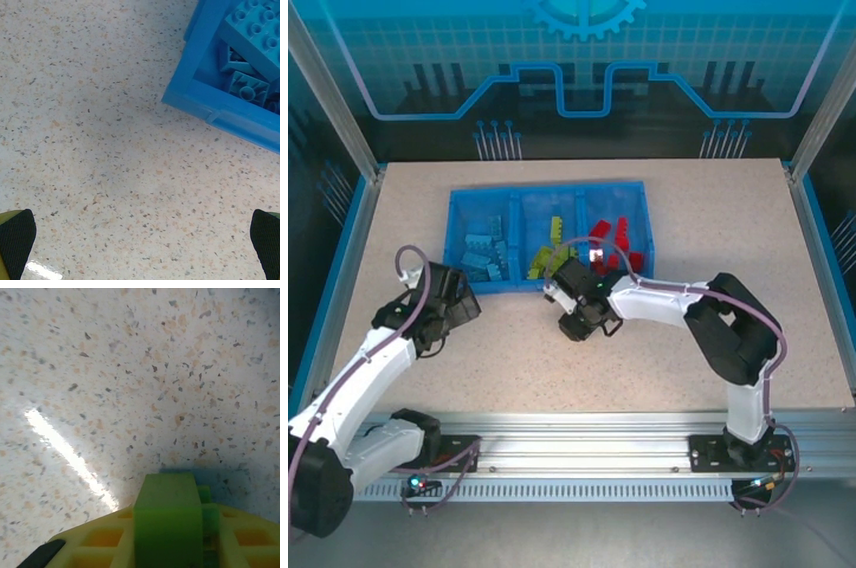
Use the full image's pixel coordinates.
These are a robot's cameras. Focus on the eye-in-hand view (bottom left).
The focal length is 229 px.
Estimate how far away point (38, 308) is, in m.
0.094
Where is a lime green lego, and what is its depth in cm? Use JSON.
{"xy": [164, 512], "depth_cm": 6.4}
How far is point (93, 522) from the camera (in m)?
0.072
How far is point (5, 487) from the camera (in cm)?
10.3
